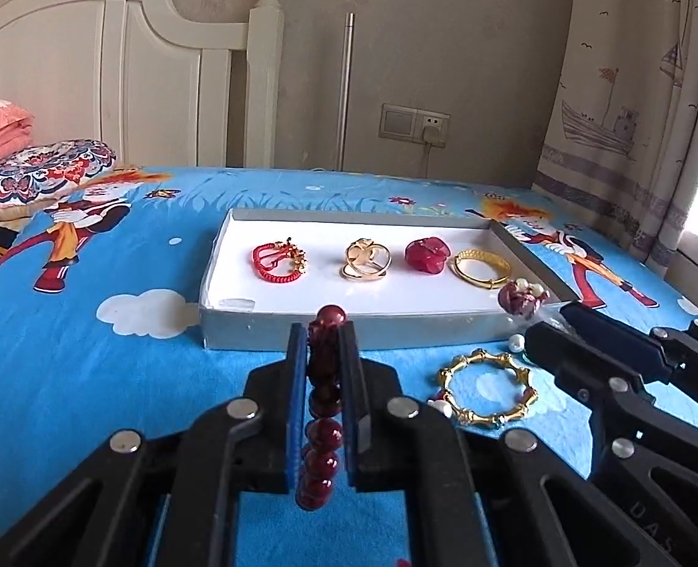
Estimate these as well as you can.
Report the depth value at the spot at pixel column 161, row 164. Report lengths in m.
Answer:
0.90 m
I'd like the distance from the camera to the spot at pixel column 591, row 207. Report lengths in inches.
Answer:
25 in
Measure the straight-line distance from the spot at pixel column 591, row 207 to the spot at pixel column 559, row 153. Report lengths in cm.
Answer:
13 cm
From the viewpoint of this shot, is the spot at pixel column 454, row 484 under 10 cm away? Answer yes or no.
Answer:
yes
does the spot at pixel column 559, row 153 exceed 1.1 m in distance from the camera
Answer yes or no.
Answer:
no
